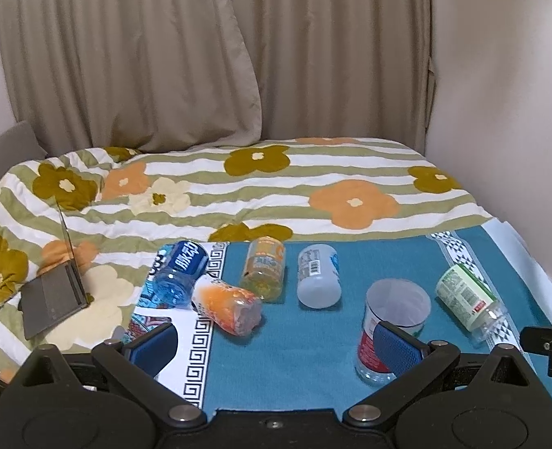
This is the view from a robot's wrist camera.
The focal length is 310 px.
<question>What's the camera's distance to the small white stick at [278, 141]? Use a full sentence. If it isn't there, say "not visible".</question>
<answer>not visible</answer>
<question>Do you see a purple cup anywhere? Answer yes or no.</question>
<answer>no</answer>
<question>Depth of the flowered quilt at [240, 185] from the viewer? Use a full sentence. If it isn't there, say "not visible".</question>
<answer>The camera is separated from the flowered quilt at [240, 185] by 107.3 cm.</answer>
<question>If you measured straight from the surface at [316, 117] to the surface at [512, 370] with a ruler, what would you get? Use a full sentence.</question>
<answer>The surface at [316, 117] and the surface at [512, 370] are 152.6 cm apart.</answer>
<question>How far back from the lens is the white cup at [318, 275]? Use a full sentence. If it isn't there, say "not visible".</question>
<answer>In this image, the depth of the white cup at [318, 275] is roughly 37.9 cm.</answer>
